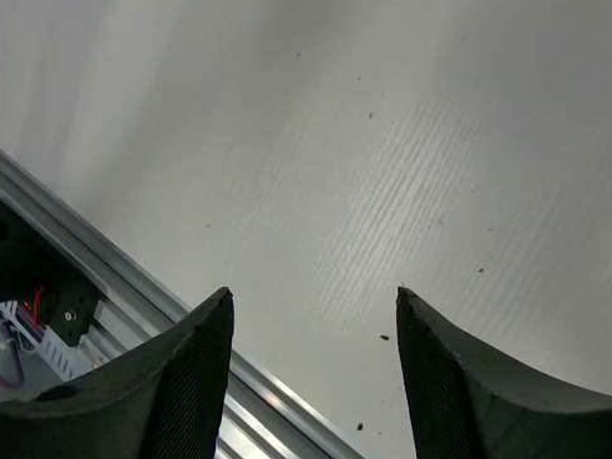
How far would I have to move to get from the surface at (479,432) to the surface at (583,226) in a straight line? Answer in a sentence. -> It's about 23.2 cm.
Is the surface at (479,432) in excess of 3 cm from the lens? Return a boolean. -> true
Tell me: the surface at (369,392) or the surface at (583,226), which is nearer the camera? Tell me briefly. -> Should be the surface at (583,226).
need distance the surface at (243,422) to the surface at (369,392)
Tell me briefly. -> Around 11.9 cm, point to point.
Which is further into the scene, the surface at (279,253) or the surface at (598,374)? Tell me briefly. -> Looks like the surface at (279,253).
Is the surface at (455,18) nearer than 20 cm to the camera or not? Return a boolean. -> false
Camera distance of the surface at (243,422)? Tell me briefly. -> Maybe 39.4 cm.
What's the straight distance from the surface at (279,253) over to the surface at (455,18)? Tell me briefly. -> About 19.7 cm.
